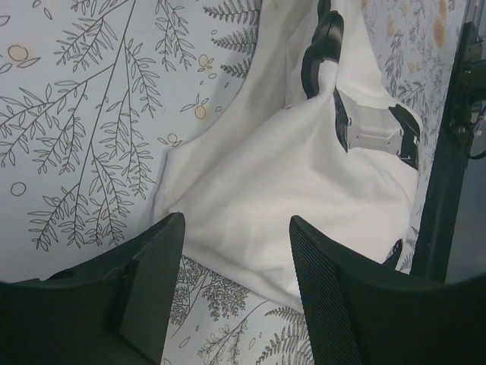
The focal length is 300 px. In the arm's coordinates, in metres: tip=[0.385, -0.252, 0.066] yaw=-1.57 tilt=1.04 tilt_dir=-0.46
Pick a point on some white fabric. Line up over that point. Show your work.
White fabric: at (270, 163)
Spot straight below the gripper: (206, 216)
Error right in the image ≈ 0.040 m
Error up in the image ≈ 0.032 m
Image right, in the arm's axes = (cos(yaw), sin(yaw)) = (cos(-1.57), sin(-1.57)) = (0.001, -1.000)
Image up, in the arm's axes = (-sin(yaw), cos(yaw)) = (1.000, 0.001)
Move = error right × image right + error up × image up = 0.040 × (0.001, -1.000) + 0.032 × (1.000, 0.001) = (0.032, -0.040) m
Goal = tip + move = (0.385, -0.252) + (0.032, -0.040) = (0.417, -0.292) m
Length of the move = √(0.032² + (-0.040)²) = 0.051 m
Lined up before the move (within 0.02 m)? 0.051 ≥ 0.02, so no
